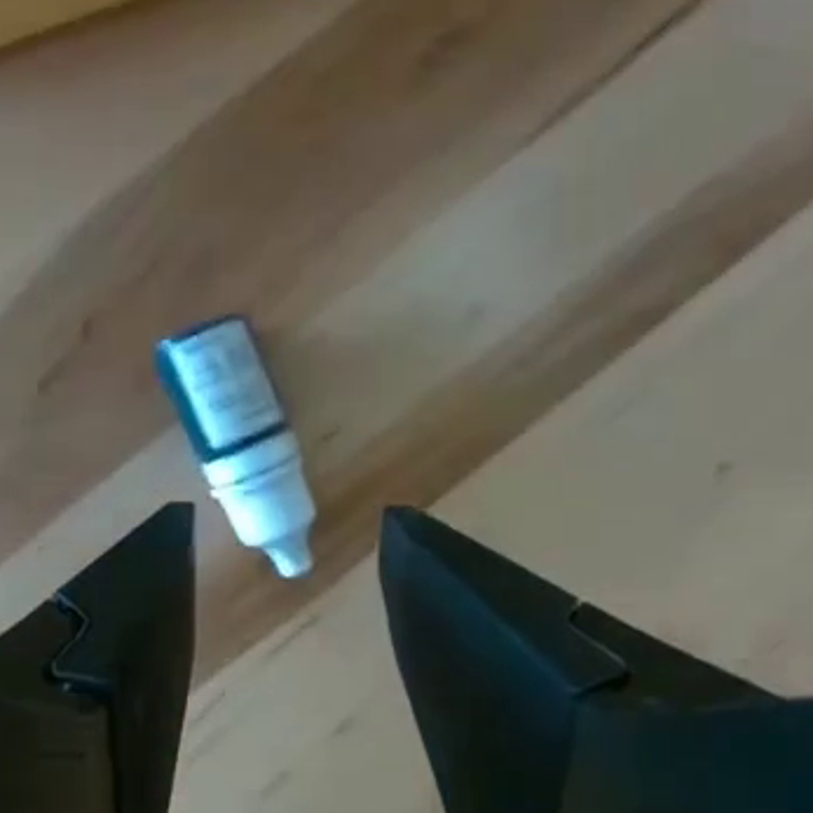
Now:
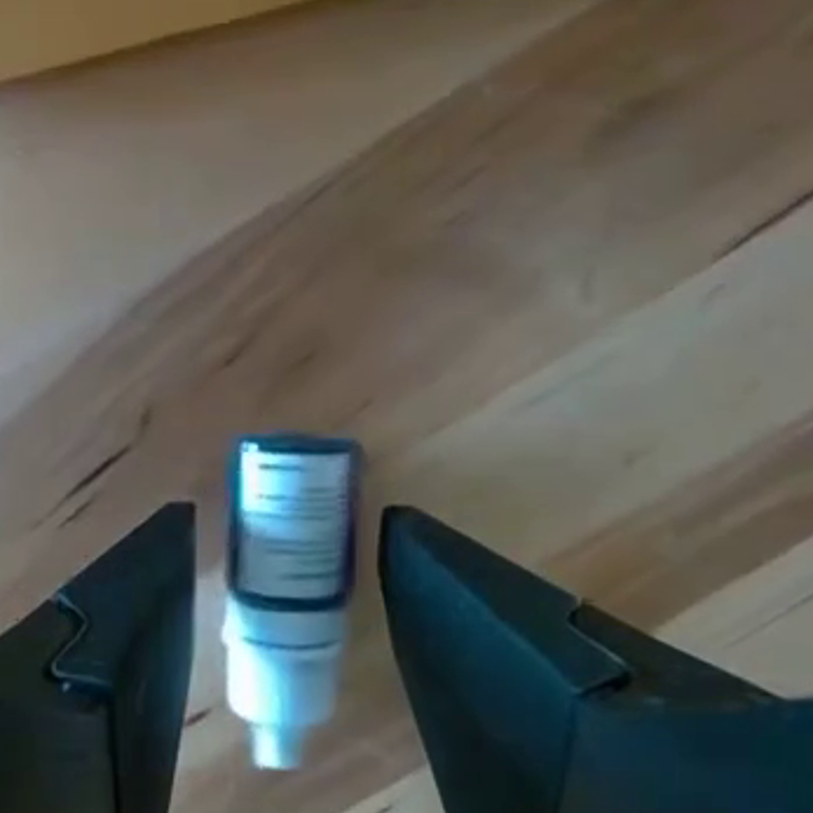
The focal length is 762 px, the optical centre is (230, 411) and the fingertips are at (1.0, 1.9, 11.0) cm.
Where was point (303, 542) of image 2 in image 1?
[238, 393]
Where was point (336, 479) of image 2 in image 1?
[242, 338]
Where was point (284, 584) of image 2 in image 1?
[237, 428]
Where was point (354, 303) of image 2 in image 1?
[242, 216]
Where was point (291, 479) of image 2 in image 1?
[212, 350]
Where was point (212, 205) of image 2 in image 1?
[120, 153]
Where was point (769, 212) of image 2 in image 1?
[556, 109]
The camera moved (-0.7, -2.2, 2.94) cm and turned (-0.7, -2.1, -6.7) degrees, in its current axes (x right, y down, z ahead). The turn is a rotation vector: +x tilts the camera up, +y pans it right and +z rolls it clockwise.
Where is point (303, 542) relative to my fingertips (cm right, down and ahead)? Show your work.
Match in image 1: (238, 393)
Lens distortion: small
With the camera's turn undone = (238, 393) rotated by (0.7, 2.1, 6.7) degrees = (268, 386)
Shift in y = 386 - 542 = -156 px
Pixels from centre = 386 - 411 = -25 px
Depth = (focal length * move down - pixels from centre * move ahead) / shift = (762 * (-2.2) - (-25) * 2.94) / (-156) = (-1676.4 - (-73.5)) / (-156) = -1602.9 / (-156) = 10.3 cm
Right of the camera = (x - centre x) * depth / focal length = (303 - 230) * 10.3 / 762 = 1.0 cm
Down from the camera = (y - centre y) * depth / focal length = (542 - 411) * 10.3 / 762 = 1.8 cm
From the fingertips = (right, down, depth) - fingertips = (1.0, 1.8, 10.3) - (1.0, 1.9, 11.0) = (0.0, -0.1, -0.7) cm
Would closing now pinch that exact spot? yes
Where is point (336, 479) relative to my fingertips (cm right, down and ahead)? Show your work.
Match in image 1: (242, 338)
Lens distortion: small
With the camera's turn undone = (242, 338) rotated by (0.7, 2.1, 6.7) degrees = (279, 332)
Shift in y = 332 - 479 = -147 px
Pixels from centre = 332 - 411 = -79 px
Depth = (focal length * move down - pixels from centre * move ahead) / shift = (762 * (-2.2) - (-79) * 2.94) / (-147) = (-1676.4 - (-232.26)) / (-147) = -1444.14 / (-147) = 9.8 cm
Right of the camera = (x - centre x) * depth / focal length = (336 - 230) * 9.8 / 762 = 1.4 cm
Down from the camera = (y - centre y) * depth / focal length = (479 - 411) * 9.8 / 762 = 0.9 cm
From the fingertips = (right, down, depth) - fingertips = (1.4, 0.9, 9.8) - (1.0, 1.9, 11.0) = (0.4, -1.0, -1.2) cm
Would closing now pinch that exact spot? maybe
